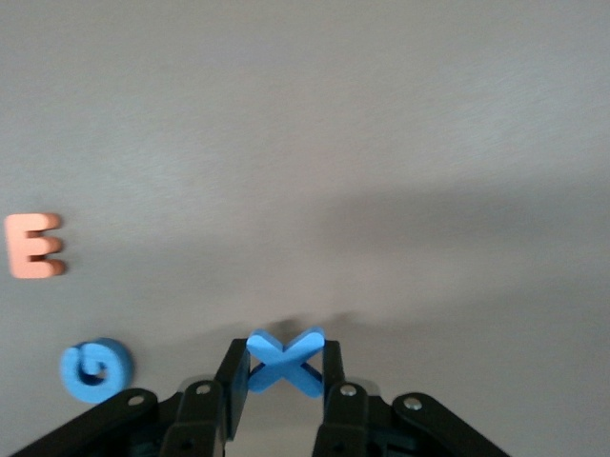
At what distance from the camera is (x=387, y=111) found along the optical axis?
0.172 meters

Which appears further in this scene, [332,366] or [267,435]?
[267,435]

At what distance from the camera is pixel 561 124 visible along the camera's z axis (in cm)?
17.0

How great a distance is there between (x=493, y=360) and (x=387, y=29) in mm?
167

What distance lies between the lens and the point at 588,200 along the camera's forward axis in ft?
0.569

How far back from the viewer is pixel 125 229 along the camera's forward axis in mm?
181

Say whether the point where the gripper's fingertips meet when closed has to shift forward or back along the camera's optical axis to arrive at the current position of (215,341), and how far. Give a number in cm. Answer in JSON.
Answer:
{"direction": "forward", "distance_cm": 2.2}

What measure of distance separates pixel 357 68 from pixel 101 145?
128mm

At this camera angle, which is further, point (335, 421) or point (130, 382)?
point (130, 382)

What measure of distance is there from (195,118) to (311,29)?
6.8 cm

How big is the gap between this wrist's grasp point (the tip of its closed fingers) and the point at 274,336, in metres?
0.024

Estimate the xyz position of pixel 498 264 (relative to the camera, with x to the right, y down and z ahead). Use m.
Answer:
(0.092, 0.015, 0.178)

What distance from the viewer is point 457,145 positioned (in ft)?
0.566

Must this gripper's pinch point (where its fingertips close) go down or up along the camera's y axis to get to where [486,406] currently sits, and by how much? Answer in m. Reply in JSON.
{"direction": "down", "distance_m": 0.026}

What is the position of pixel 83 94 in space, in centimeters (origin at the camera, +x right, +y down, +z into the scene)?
(-10.7, -6.6, 17.5)

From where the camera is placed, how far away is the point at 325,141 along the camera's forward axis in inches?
6.85

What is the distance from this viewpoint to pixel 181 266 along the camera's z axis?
0.598ft

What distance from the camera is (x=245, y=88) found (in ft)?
0.566

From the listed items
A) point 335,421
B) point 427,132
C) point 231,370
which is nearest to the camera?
point 335,421

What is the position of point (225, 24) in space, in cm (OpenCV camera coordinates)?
(-3.8, -9.7, 17.0)

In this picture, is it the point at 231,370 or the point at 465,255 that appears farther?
the point at 465,255

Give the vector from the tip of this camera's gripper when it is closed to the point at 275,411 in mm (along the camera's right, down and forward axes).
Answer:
(-6, 30, 25)

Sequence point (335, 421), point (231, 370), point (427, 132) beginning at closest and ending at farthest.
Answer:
point (335, 421)
point (231, 370)
point (427, 132)

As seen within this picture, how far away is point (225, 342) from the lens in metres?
0.186

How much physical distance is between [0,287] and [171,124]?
0.399ft

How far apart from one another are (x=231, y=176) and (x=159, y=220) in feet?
0.136

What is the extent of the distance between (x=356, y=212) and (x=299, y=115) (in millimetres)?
53
